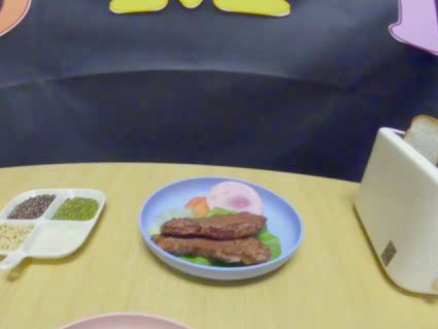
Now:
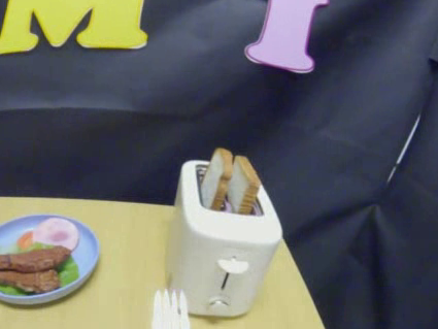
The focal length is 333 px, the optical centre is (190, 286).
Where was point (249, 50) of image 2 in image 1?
[393, 29]
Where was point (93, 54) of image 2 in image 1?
[232, 18]
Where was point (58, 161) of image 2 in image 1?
[205, 127]
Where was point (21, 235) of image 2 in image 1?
[189, 200]
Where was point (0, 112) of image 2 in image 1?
[133, 71]
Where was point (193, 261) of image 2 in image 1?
[435, 229]
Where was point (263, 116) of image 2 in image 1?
[407, 94]
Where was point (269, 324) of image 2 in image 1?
out of view
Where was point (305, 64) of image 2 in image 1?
out of view
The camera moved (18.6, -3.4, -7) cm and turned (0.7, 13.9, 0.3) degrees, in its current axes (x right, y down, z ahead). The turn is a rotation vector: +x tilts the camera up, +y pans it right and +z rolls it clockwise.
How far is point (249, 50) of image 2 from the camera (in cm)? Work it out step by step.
Match in image 1: (393, 29)
Lens distortion: too large to triangulate
Depth ≈ 51.5 cm
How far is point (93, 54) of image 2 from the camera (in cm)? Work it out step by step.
Match in image 1: (232, 18)
Lens distortion: too large to triangulate
Depth ≈ 49.0 cm
